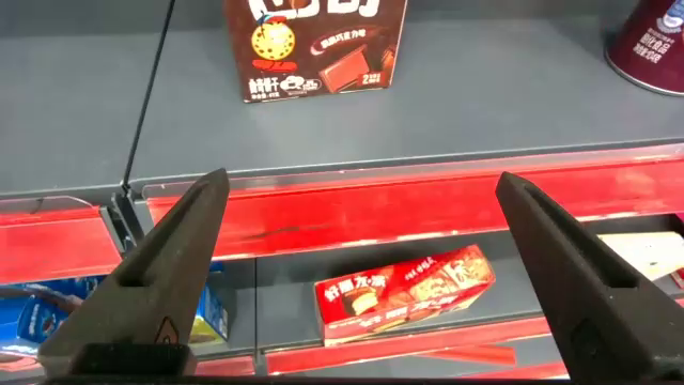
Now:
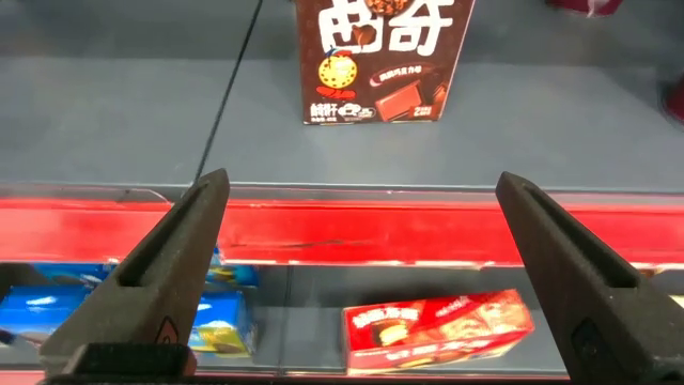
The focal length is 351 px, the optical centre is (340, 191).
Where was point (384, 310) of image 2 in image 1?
[353, 280]
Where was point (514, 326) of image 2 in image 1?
[478, 280]
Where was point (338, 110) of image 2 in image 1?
[280, 84]
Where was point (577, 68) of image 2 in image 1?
[525, 21]
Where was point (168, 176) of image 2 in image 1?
[91, 177]
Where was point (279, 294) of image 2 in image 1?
[247, 276]
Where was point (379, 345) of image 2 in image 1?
[353, 315]
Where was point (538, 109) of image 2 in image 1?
[489, 67]
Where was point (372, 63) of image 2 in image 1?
[311, 29]
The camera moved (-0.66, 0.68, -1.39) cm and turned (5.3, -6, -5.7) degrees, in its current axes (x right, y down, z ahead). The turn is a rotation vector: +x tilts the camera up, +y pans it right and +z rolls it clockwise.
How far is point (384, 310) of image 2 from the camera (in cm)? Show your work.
Same point in image 1: (353, 280)
Lens distortion: small
Corrected for the turn = (353, 280) rotated by (-5.3, 6, 5.7) degrees = (380, 319)
Disparity in y = 319 − 310 = 9 px, too small to triangulate
Depth by eye ≈ 47.6 cm
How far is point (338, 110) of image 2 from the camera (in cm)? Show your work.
Same point in image 1: (280, 84)
Lens distortion: small
Corrected for the turn = (280, 84) rotated by (-5.3, 6, 5.7) degrees = (327, 116)
Disparity in x = 327 − 338 = -11 px
Pixels from centre = 327 − 340 = -13 px
Depth = (focal length × move right − pixels from centre × move ahead) / disparity = (351 × (-0.66) − (-13) × (-1.39)) / (-11) = (-231.66 − 18.07) / (-11) = -249.73 / (-11) = 22.7 cm
